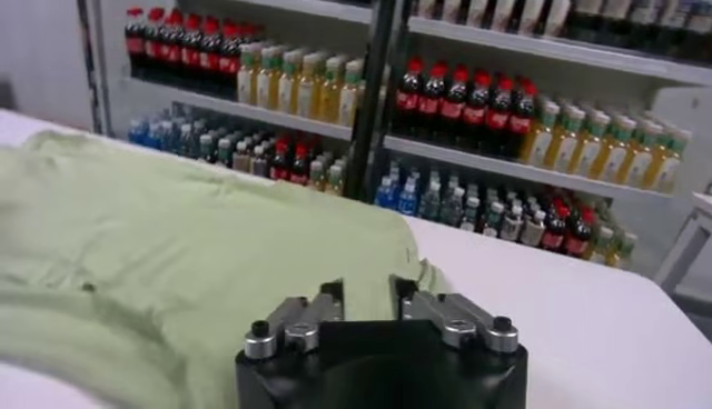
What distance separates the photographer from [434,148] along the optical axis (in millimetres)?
1152

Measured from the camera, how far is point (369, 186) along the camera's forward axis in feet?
3.97

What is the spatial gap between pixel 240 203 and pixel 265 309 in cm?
19.2

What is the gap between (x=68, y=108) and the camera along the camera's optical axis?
2.15 m

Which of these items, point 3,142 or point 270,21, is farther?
point 270,21

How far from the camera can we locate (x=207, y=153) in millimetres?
1362

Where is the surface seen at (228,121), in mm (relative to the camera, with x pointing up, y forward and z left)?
(361, 1523, 545)

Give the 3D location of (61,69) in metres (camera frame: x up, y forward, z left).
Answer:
(0.784, 2.058, 1.680)

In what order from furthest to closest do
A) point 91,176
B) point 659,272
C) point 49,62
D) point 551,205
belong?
point 49,62 > point 551,205 > point 659,272 > point 91,176

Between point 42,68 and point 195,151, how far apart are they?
1.50 metres

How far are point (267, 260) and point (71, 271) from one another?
16.5 cm

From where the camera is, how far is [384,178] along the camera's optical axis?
4.126 feet

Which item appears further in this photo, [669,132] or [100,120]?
[100,120]

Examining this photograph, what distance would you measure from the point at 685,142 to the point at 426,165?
30.30 inches

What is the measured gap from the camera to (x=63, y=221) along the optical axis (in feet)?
1.23

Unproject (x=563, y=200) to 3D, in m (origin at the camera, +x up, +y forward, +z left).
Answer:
(0.028, 1.262, -0.699)

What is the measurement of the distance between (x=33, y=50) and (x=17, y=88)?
0.953 ft

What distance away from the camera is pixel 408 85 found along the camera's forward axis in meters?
1.14

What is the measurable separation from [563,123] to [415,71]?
0.47m

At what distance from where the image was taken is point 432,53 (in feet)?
4.38

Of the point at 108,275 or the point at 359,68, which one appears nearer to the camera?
the point at 108,275

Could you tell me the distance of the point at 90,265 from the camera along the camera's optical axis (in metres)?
0.33

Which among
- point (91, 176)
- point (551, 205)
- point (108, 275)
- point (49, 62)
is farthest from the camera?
point (49, 62)
